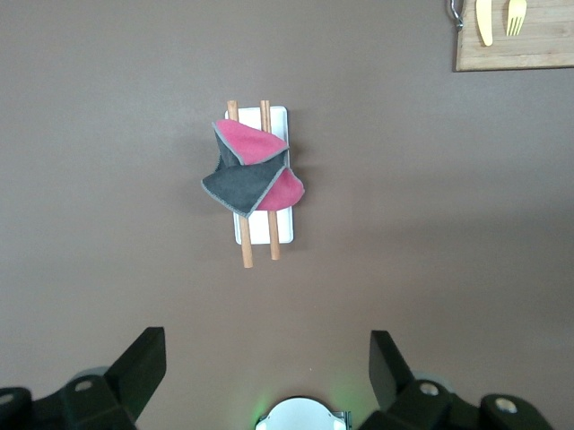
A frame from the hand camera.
[INFO] the cloth @ (252, 167) ↔ pixel (391, 308) distance (cm): 39.3
[INFO] pixel (145, 398) z distance from camera (cm): 13.3
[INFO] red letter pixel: No red letter visible.
